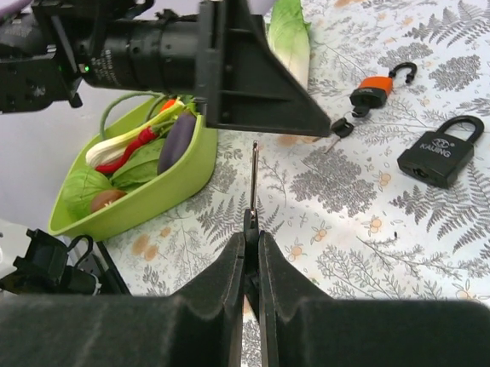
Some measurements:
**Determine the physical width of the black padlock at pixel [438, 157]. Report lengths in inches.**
2.0 in wide.

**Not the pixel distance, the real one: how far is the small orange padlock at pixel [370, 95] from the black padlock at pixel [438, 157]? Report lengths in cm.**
14.5 cm or so.

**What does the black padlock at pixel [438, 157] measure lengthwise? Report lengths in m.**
0.090 m or so.

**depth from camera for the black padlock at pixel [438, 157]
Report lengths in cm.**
33.0 cm or so.

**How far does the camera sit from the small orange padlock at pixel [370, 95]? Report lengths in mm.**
437 mm or so.

